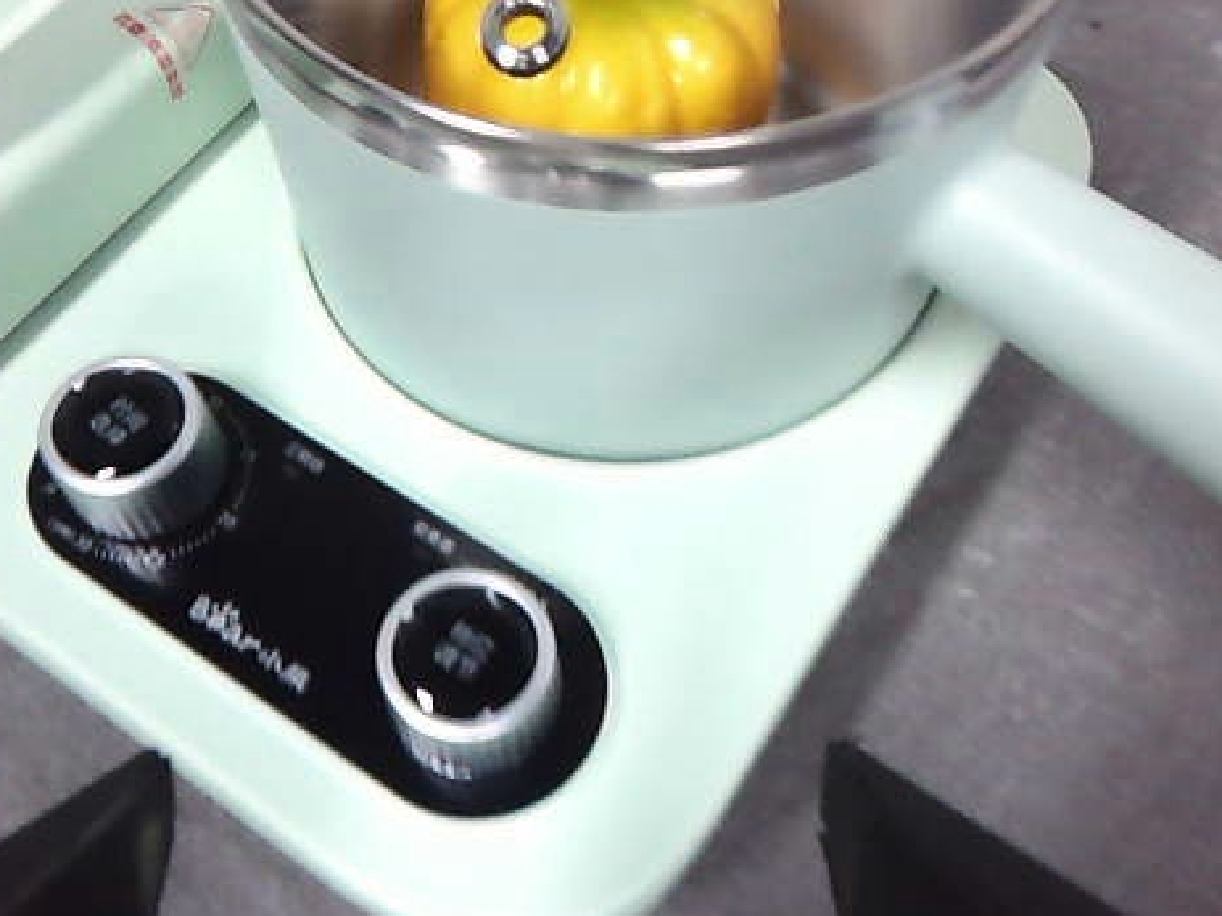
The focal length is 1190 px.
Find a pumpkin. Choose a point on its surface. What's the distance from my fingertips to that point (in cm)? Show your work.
Where the fingertips would meet: at (503, 786), depth ≈ 12.3 cm
Pumpkin: at (645, 30), depth ≈ 24.3 cm
Forward = object depth - fingertip depth = 24.3 - 12.3 = 12.0 cm
Right of the fingertips ≈ 3.0 cm
Down from the fingertips ≈ -12.5 cm
Total distance = √(forward² + right² + down²) = √(12.0² + 3.0² + (-12.5)²) = 17.6 cm
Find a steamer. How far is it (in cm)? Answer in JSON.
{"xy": [605, 307], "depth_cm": 20.6}
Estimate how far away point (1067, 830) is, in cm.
26.7
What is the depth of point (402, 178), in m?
0.195
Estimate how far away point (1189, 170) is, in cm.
35.4
